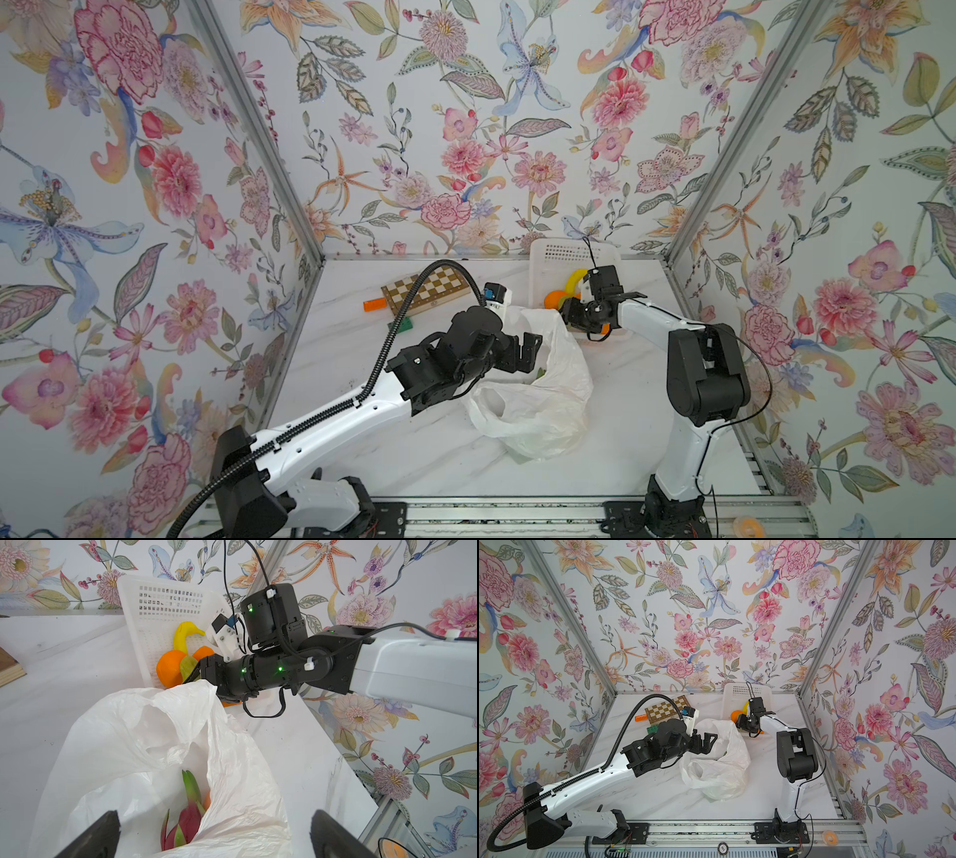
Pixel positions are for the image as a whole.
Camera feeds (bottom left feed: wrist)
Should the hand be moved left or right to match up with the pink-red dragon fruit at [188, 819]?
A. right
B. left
B.
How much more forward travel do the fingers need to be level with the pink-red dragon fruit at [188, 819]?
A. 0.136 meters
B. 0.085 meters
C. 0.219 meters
A.
